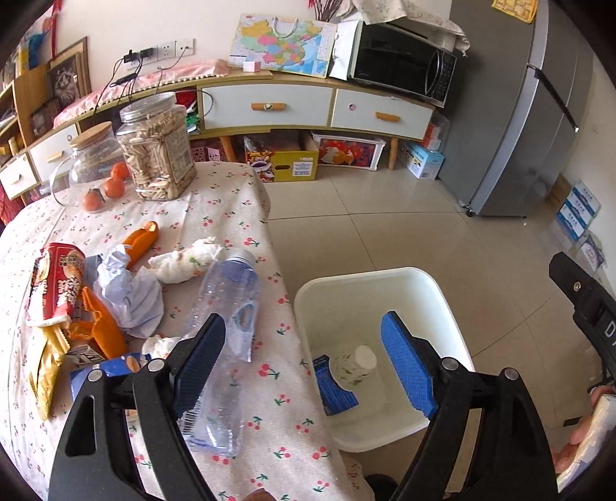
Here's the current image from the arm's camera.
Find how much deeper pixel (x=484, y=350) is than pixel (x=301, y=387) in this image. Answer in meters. approximately 0.333 m
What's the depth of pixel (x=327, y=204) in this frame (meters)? approximately 0.839 m
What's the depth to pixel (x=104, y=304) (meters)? approximately 0.148 m
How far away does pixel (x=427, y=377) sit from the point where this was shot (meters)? approximately 0.064 m
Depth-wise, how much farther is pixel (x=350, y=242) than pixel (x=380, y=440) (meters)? approximately 0.550 m
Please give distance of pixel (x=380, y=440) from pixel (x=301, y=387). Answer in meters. approximately 0.116 m
